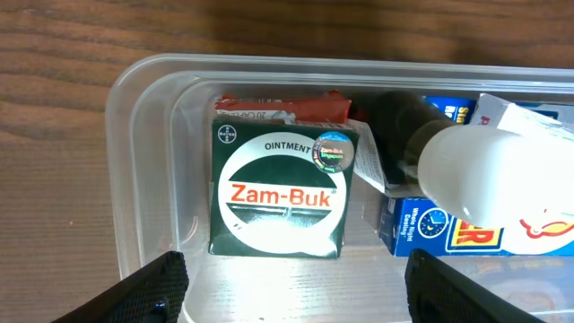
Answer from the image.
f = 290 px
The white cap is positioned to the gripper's right.
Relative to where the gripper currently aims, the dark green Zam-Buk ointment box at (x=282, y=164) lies 2 millimetres to the left and 16 millimetres up.
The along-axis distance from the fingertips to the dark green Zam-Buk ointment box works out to 41 millimetres.
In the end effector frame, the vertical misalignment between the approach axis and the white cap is 34 millimetres up.
